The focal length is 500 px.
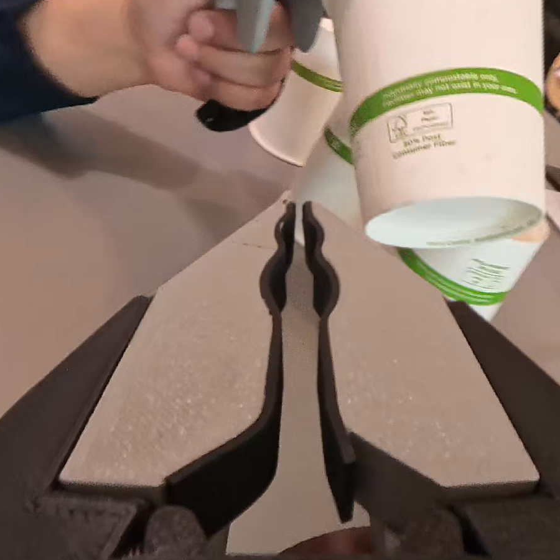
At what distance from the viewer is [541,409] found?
7.4cm

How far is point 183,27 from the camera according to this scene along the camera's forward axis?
0.895ft

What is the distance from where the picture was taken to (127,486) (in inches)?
2.61

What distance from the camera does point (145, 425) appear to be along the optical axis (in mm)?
74

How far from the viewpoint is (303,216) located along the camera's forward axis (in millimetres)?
127

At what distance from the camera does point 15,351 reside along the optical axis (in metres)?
0.235

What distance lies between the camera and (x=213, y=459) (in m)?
0.069

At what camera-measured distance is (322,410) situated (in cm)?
8.0

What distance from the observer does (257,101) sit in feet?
0.952
